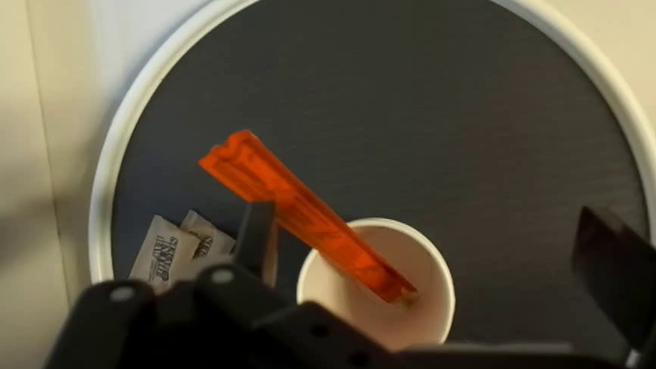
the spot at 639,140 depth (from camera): 394 mm
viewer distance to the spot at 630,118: 395 mm
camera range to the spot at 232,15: 460 mm
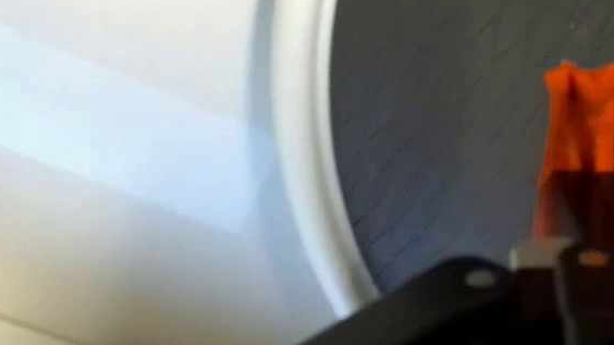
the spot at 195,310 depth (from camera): 370 mm
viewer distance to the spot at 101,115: 315 mm
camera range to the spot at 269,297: 352 mm
